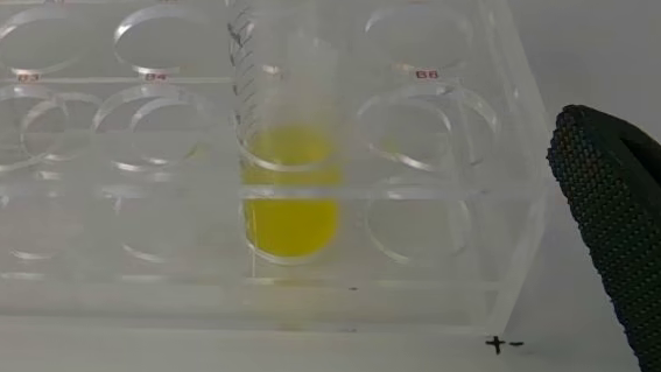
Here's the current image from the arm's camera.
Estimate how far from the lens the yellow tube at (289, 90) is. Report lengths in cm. 18.2 centimeters
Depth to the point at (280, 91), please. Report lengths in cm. 18.1 centimeters
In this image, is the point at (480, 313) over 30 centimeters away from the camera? No
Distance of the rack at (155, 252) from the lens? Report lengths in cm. 24.1 centimeters
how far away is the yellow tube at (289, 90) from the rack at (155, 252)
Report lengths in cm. 8.8 centimeters
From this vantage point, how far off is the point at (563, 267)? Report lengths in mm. 259 millimeters
